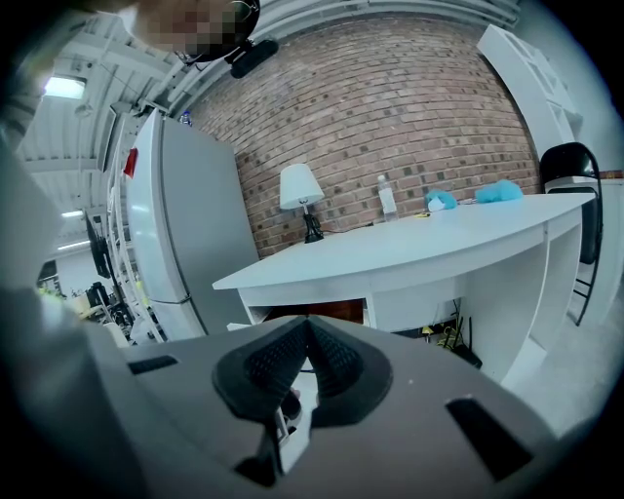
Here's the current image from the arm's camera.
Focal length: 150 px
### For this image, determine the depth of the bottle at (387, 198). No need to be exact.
~24 inches

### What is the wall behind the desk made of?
The wall behind the desk is made of brick.

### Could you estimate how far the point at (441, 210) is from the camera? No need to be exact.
~21 inches

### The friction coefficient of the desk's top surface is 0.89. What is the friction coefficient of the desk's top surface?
The friction coefficient of the desk's top surface is 0.89.

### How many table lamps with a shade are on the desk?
There is one table lamp on the desk.

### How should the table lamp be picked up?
Grip it gently by its dark stand rather than the shade, keep it upright, and watch out for the cord.

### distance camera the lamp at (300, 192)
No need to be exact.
~23 inches

